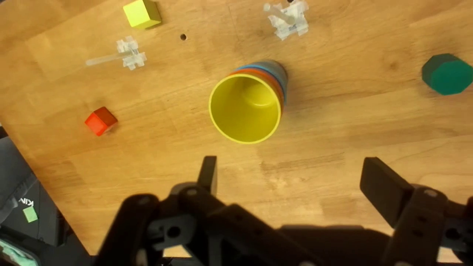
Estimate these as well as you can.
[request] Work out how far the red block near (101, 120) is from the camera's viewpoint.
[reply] That's 48.3cm.
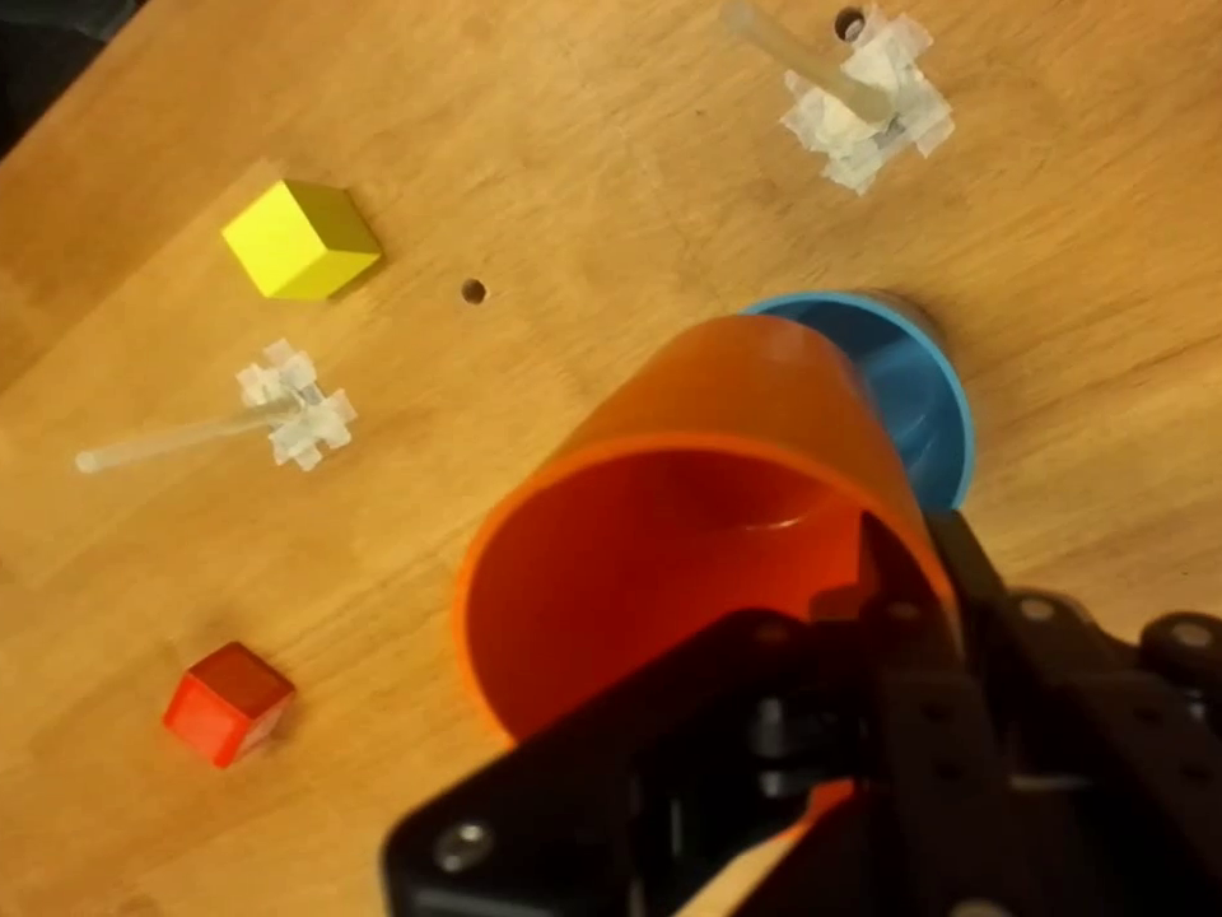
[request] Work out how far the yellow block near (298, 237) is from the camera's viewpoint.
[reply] That's 32.2cm.
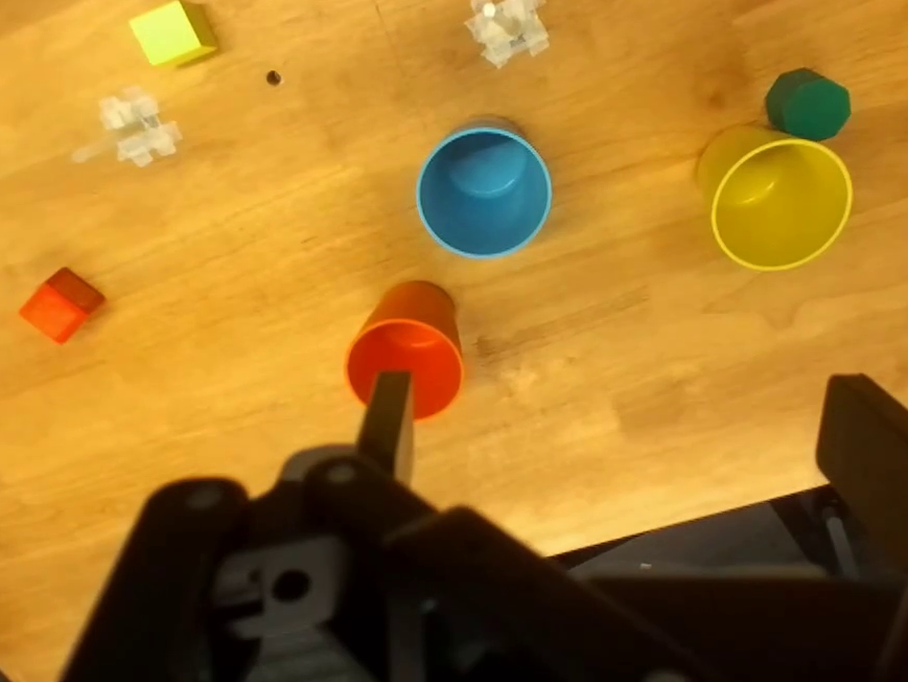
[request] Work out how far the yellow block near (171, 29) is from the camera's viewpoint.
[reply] That's 45.8cm.
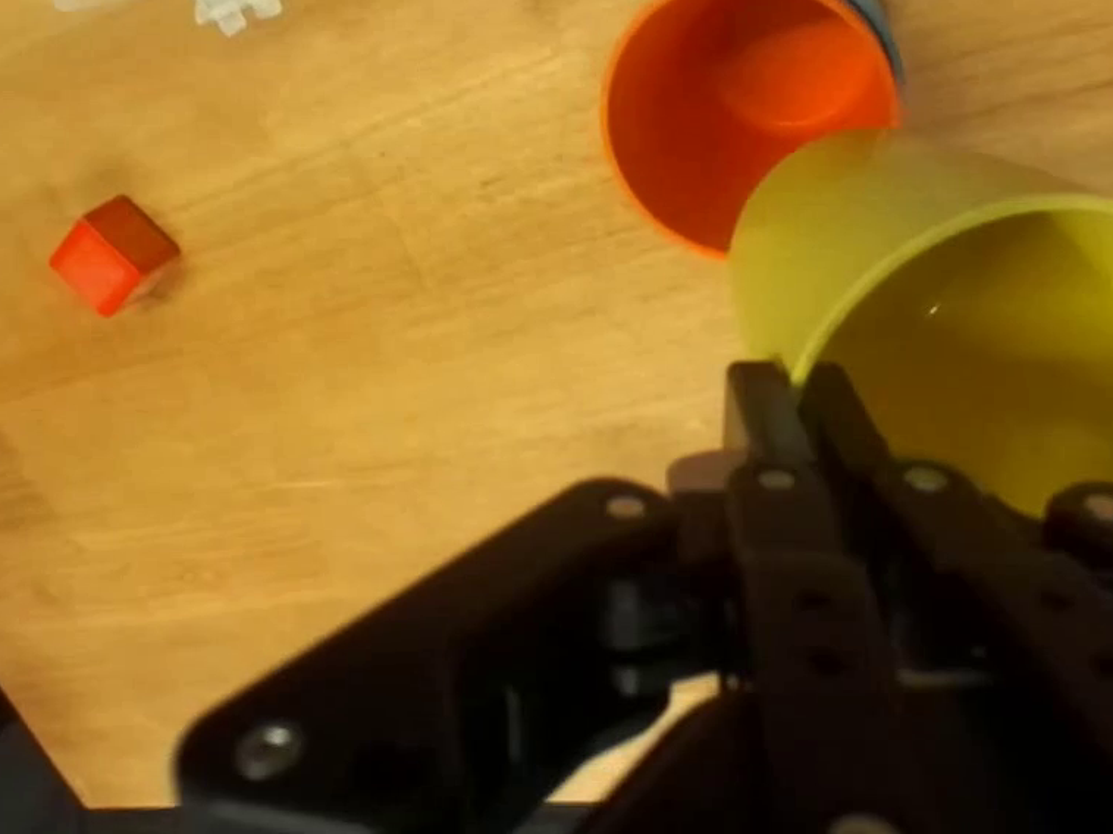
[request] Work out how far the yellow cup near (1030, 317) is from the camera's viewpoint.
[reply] That's 21.6cm.
